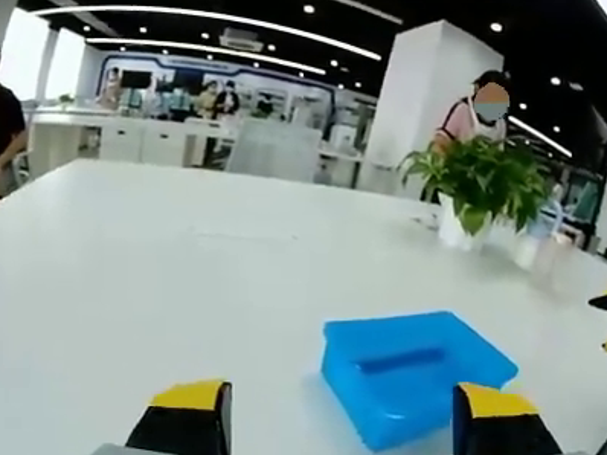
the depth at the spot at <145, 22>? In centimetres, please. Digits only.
411.1
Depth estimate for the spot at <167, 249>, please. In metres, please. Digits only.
0.473
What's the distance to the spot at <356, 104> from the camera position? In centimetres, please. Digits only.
490.9
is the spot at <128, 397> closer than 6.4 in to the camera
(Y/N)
N
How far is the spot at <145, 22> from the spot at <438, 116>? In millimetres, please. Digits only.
4840
